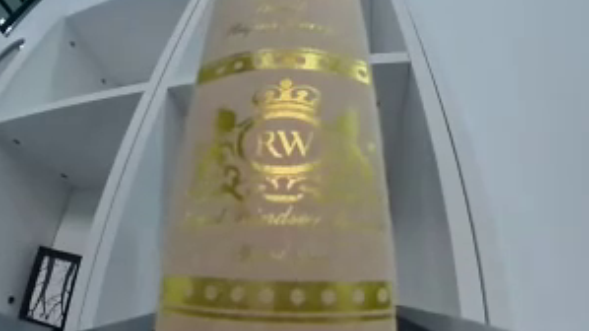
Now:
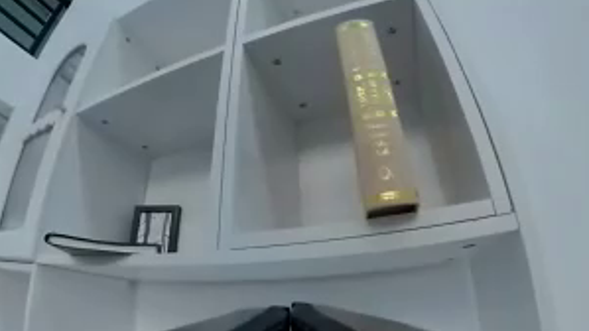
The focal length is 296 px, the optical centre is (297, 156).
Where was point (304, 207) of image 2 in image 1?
hidden
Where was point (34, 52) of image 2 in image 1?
[5, 29]
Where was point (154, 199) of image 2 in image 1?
[62, 243]
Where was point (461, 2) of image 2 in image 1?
[461, 69]
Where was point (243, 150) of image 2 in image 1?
[128, 251]
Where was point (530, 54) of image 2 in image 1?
[533, 146]
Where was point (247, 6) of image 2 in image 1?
[192, 34]
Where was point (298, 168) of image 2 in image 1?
hidden
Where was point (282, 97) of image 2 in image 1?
hidden
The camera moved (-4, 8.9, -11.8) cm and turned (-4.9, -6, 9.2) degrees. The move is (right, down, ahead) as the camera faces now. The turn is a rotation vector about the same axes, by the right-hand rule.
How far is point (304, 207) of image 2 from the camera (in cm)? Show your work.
In image 1: hidden, so can't triangulate
Depth: about 54.6 cm
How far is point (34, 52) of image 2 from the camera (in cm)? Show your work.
In image 1: (5, 29)
Lens distortion: too large to triangulate
Depth: about 201.2 cm
